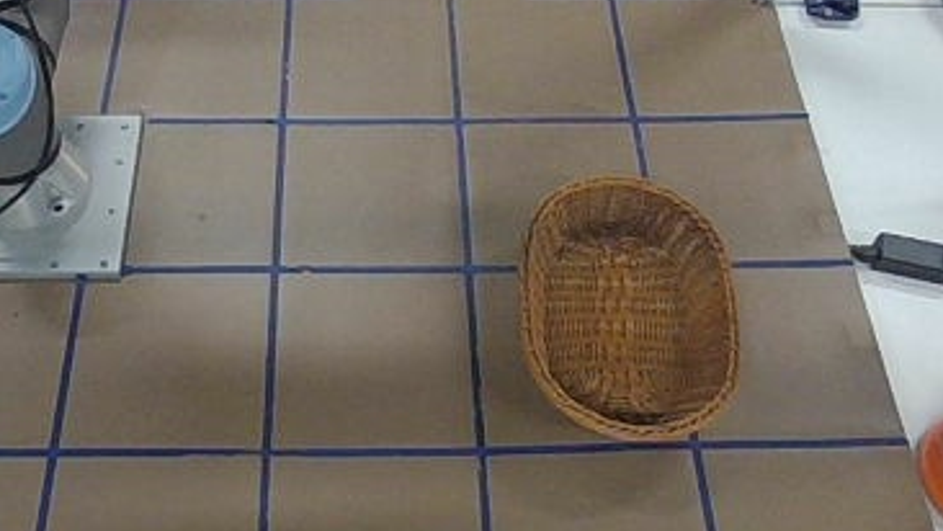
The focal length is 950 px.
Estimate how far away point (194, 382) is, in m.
1.110
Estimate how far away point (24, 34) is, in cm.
107.8
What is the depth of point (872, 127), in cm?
138.9
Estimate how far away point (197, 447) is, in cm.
106.6
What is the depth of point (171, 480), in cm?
105.1
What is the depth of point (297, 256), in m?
1.192
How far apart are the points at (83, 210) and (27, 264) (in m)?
0.097
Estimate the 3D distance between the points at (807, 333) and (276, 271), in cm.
64.3
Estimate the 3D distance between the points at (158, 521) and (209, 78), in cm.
64.3
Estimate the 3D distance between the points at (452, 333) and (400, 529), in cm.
24.7
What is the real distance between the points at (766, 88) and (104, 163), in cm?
91.3
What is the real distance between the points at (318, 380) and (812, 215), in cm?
66.8
